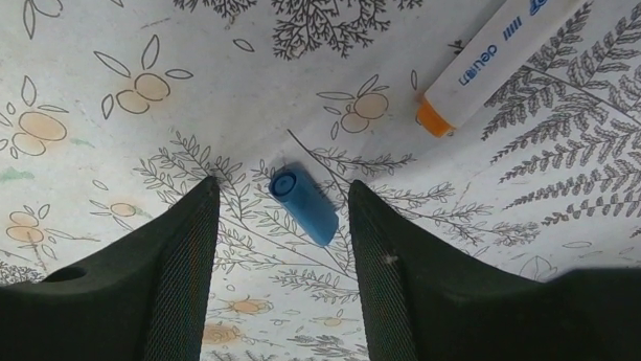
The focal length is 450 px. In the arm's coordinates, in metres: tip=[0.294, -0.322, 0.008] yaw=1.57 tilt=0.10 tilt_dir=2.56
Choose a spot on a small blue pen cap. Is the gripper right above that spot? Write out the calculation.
Small blue pen cap: pixel (294, 190)
Going straight down, the gripper lands at: (285, 186)
Error right in the picture ≈ 0.003 m
Error up in the picture ≈ 0.004 m
Picture right, in the arm's axes = (cos(yaw), sin(yaw)) = (cos(1.57), sin(1.57)) = (0.001, 1.000)
Picture up, in the arm's axes = (-sin(yaw), cos(yaw)) = (-1.000, 0.001)
Move = error right × picture right + error up × picture up = 0.003 × (0.001, 1.000) + 0.004 × (-1.000, 0.001) = (-0.004, 0.003) m
Goal = tip + move = (0.294, -0.322) + (-0.004, 0.003) = (0.290, -0.319) m
Distance to move = √((-0.004)² + 0.003²) = 0.005 m
Lined up (within 0.02 m)? 0.005 < 0.02, so yes
